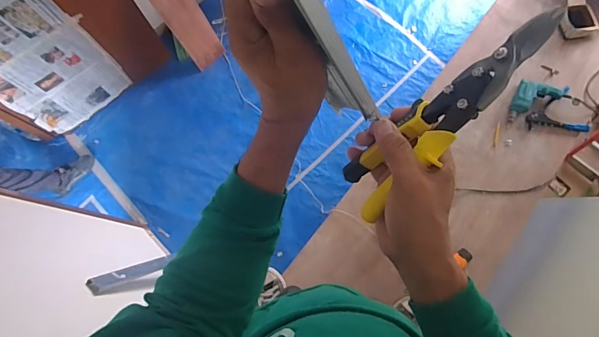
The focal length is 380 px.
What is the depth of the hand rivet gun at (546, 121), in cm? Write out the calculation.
Edges: (525, 116), (589, 123)
Actual size ≈ 27.8 cm
Apparent size = √((589 − 525)² + (123 − 116)²) = 64 px
Distance = focal length × actual size ÷ apparent size = 380 × 27.8 ÷ 64 = 165.1 cm
